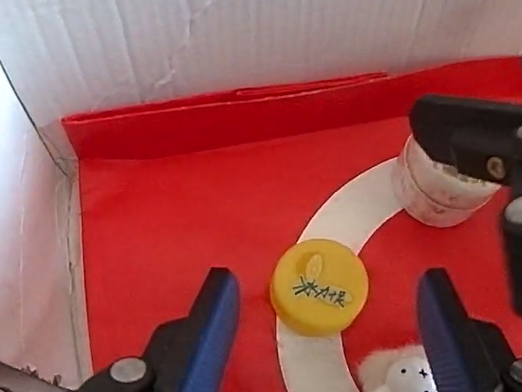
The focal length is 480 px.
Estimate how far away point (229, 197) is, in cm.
16.5
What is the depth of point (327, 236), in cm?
16.2
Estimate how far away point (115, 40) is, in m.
0.126
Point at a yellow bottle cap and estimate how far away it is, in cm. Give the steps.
Pixel: (319, 285)
Endpoints: (270, 287), (367, 287)
Size in the image = 367 - 270 = 97 px
Physical size: about 3.0 cm
Distance from the camera = focal length * physical size / size in the image = 480 * 3.0 / 97 = 14.8 cm
